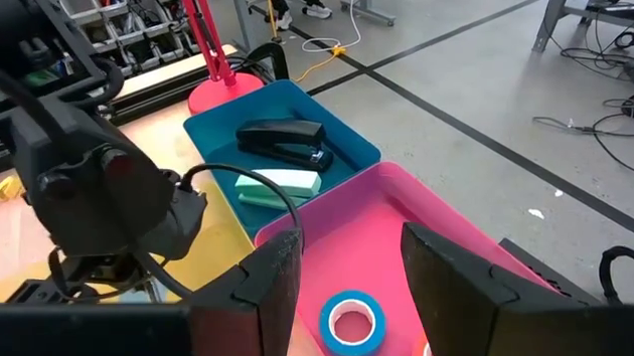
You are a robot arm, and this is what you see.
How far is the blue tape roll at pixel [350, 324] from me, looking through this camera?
12.6 inches.
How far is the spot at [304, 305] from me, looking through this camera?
13.5 inches.
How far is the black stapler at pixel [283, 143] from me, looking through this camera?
18.6 inches.
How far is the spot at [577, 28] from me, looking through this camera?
95.2 inches.
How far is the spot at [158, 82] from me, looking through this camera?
26.9 inches.
